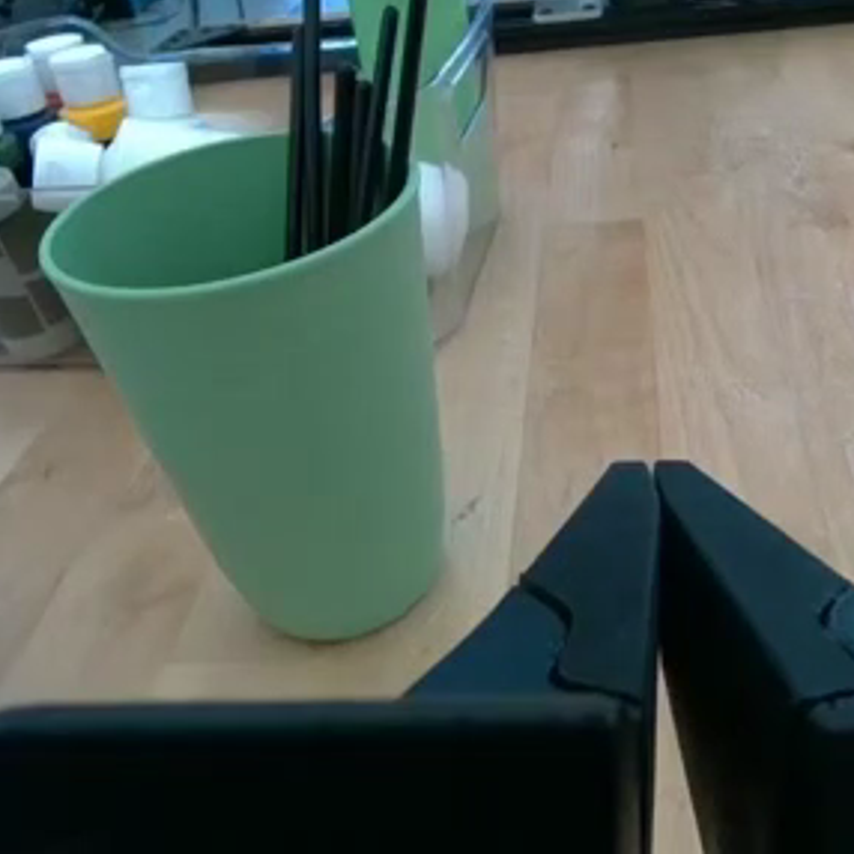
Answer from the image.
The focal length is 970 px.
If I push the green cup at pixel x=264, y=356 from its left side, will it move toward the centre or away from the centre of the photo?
toward the centre

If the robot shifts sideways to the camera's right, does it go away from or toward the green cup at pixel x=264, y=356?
away from

